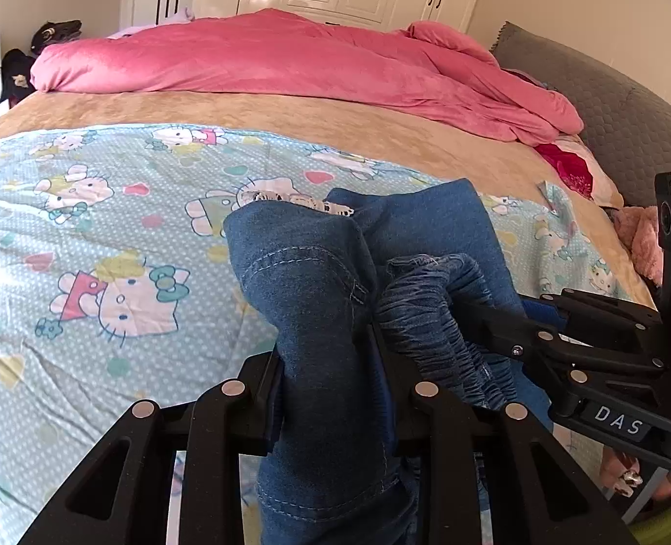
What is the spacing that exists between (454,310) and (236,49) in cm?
65.7

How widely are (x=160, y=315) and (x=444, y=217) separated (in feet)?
0.704

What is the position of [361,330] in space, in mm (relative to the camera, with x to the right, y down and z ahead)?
(11, 24, 124)

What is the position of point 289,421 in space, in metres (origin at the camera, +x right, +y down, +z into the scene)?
(-0.015, 0.051, 0.093)

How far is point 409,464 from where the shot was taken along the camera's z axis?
9.6 centimetres

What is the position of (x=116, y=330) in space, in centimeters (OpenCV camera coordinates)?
(-15.6, 4.4, 17.1)

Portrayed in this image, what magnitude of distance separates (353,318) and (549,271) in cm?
34.5

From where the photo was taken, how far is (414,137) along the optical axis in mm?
531

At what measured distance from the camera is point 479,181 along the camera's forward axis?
0.475 m

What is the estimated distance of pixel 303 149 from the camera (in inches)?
14.90

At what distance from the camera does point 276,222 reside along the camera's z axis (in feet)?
0.449

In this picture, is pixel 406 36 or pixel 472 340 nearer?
pixel 472 340

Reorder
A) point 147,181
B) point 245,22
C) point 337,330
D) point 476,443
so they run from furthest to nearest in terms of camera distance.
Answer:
point 245,22 > point 147,181 > point 337,330 > point 476,443

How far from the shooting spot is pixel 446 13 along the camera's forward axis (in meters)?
1.748

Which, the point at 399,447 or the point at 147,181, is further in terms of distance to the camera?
the point at 147,181

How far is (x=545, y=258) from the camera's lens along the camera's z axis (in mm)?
335

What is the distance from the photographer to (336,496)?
0.084 meters

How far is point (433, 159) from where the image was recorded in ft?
1.570

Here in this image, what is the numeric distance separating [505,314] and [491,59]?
1.143 meters

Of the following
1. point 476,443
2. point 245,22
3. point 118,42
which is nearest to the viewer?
point 476,443

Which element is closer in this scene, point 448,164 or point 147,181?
point 147,181

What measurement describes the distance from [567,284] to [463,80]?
82.4 centimetres

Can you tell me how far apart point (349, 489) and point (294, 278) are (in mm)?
86
